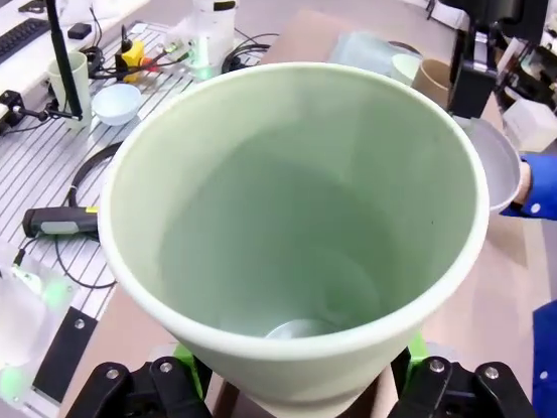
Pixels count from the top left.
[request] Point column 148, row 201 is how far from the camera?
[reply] 102 mm
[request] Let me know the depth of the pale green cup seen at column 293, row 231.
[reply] 156 mm
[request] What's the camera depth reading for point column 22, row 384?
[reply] 415 mm
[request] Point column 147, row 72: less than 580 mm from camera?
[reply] No
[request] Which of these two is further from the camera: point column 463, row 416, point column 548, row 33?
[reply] Point column 548, row 33
